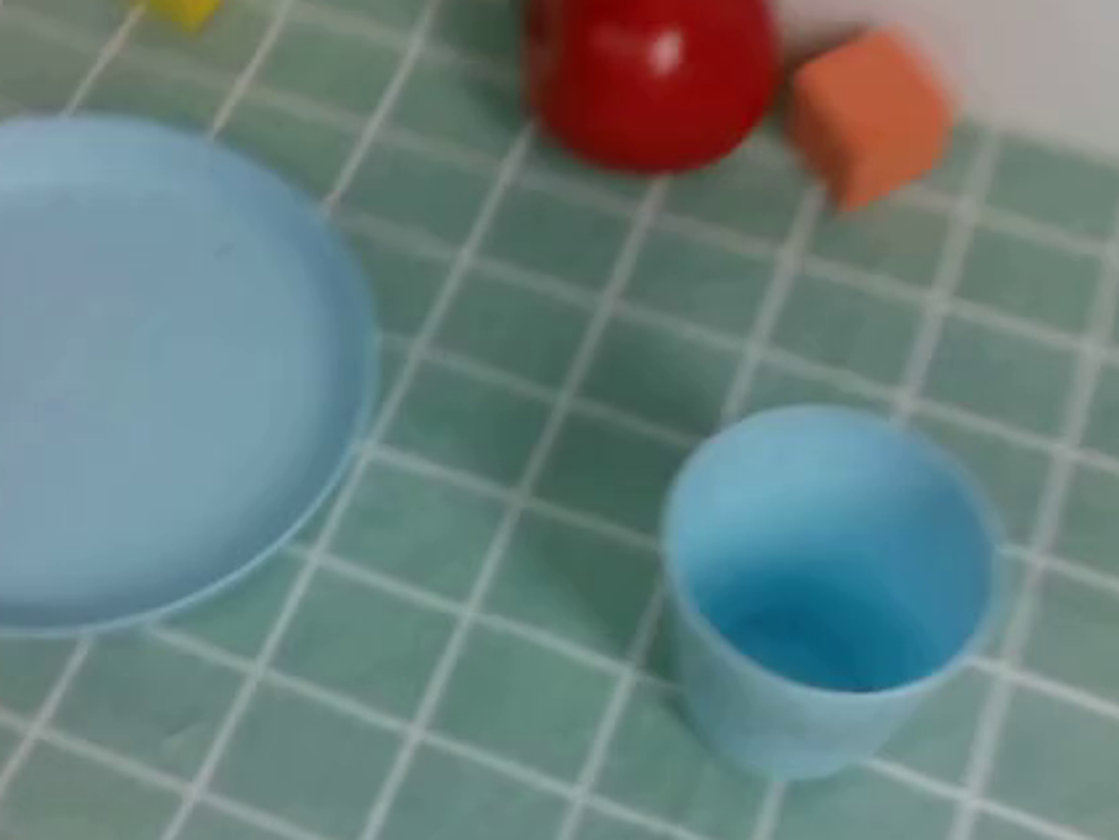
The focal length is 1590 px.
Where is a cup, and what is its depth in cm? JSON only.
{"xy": [830, 545], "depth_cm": 43.0}
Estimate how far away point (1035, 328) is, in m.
0.528
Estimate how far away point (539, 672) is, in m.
0.462
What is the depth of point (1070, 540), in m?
0.489
